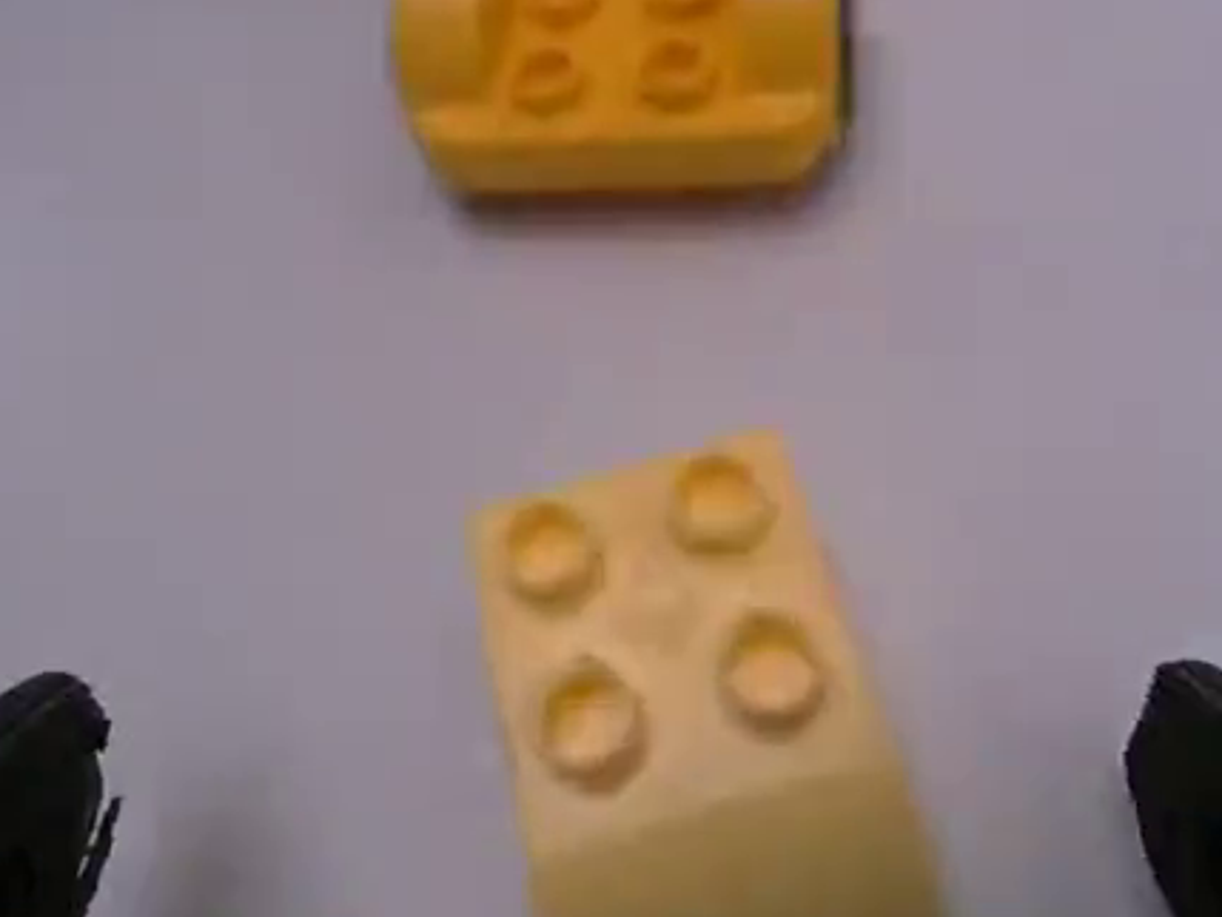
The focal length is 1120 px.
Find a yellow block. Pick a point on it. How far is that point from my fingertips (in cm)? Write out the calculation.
Where the fingertips would meet: at (624, 733), depth ≈ 9.5 cm
Yellow block: at (722, 835), depth ≈ 9.2 cm
Ahead = object depth − fingertip depth = 9.2 − 9.5 = -0.3 cm
Right of the fingertips ≈ 0.8 cm
Down from the fingertips ≈ 0.8 cm
Distance = √(ahead² + right² + down²) = √((-0.3)² + 0.8² + 0.8²) = 1.2 cm
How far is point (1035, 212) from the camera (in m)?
0.15
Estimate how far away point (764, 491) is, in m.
0.11
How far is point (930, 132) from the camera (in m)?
0.16
